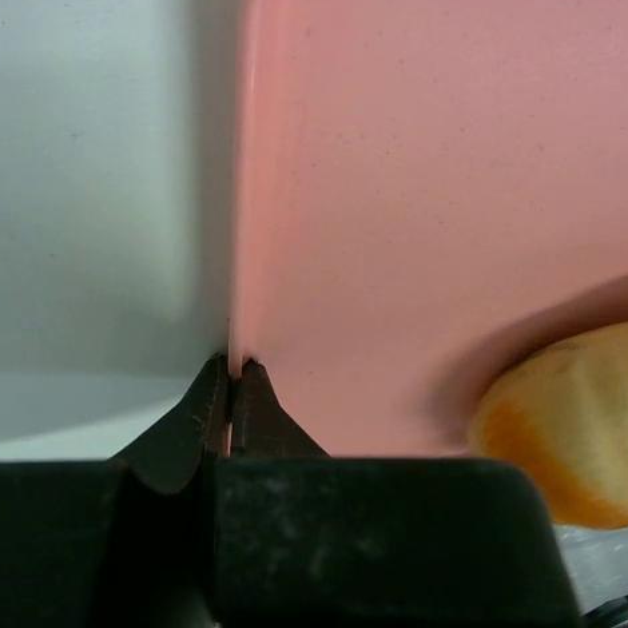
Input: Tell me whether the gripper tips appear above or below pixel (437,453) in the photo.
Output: The gripper tips appear above pixel (437,453) in the photo.
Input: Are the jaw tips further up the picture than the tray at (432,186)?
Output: No.
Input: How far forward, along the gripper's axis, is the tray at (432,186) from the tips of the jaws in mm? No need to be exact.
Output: About 20 millimetres.
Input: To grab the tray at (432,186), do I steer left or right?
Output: Going by the photo, right.
